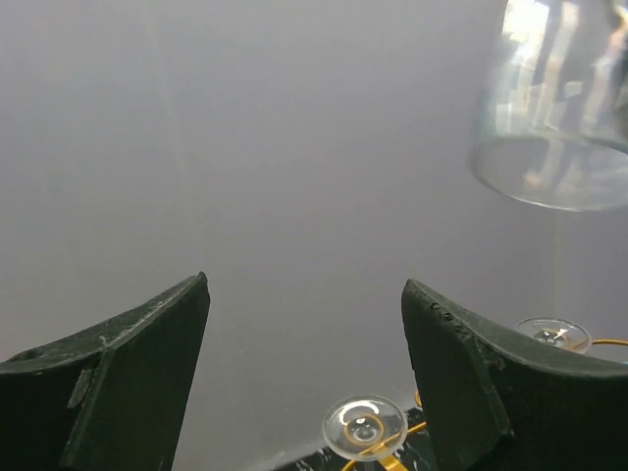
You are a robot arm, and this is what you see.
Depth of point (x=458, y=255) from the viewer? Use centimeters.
83.1 cm
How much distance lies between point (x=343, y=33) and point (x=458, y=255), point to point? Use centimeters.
50.2 cm
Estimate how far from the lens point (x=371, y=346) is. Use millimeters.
779 mm
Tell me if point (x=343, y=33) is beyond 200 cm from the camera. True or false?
False
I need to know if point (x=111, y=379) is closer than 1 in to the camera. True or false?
False
